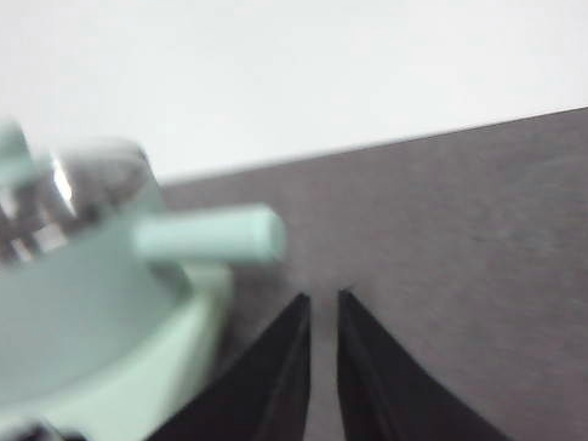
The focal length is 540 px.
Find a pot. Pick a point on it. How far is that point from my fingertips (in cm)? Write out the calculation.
Where the fingertips would meet: pixel (325, 311), depth ≈ 12.3 cm
Pot: pixel (53, 255), depth ≈ 28.5 cm
Forward = object depth - fingertip depth = 28.5 - 12.3 = 16.2 cm
Right of the fingertips ≈ -13.9 cm
Down from the fingertips ≈ 0.9 cm
Straight-line distance = √(forward² + right² + down²) = √(16.2² + (-13.9)² + 0.9²) = 21.4 cm
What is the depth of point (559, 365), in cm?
31.8
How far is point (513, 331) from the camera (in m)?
0.353
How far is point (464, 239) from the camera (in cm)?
47.0
